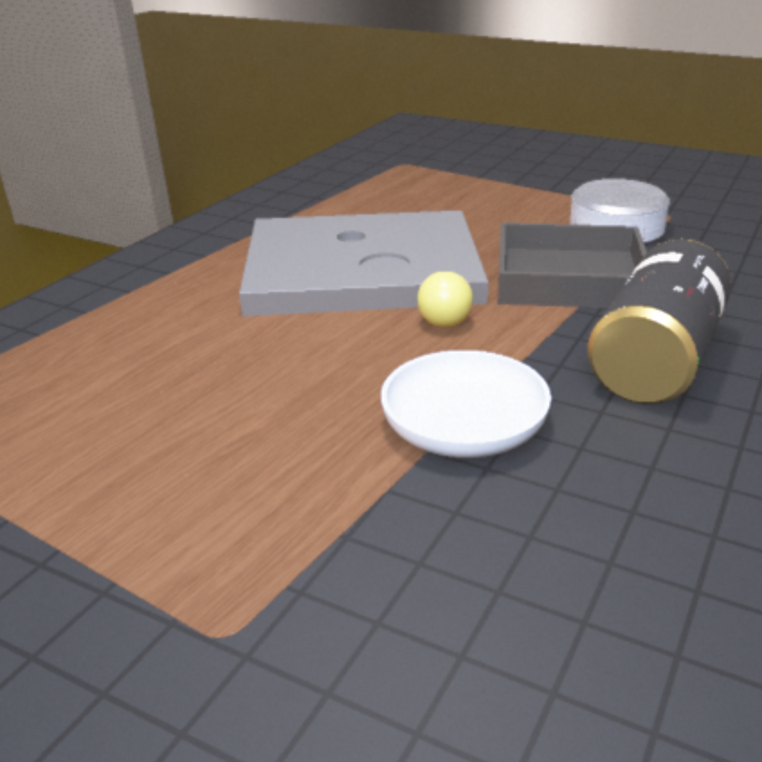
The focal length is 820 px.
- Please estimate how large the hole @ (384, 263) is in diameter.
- 1.6 in.
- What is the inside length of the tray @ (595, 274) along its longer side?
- 4.2 in.
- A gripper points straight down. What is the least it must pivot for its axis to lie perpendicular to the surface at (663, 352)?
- 90°.
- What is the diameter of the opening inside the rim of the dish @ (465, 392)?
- 3.7 in.
